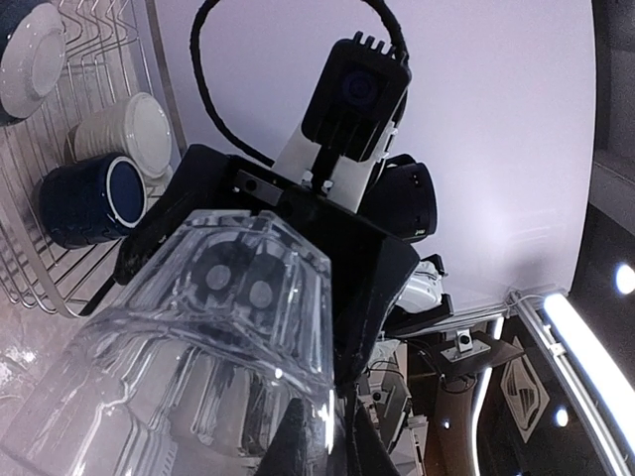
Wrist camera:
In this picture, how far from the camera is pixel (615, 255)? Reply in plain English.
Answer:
About 197.9 cm.
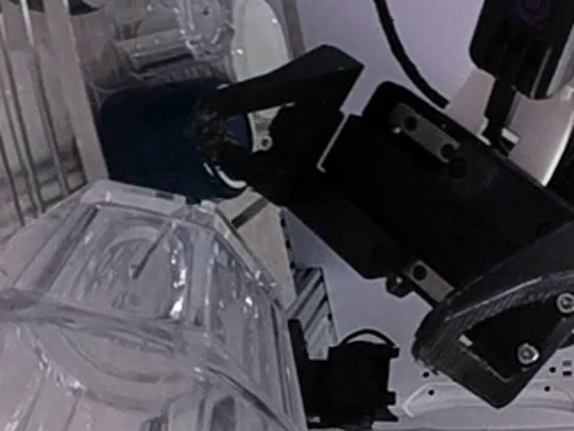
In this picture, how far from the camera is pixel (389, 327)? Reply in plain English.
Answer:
About 85.3 cm.
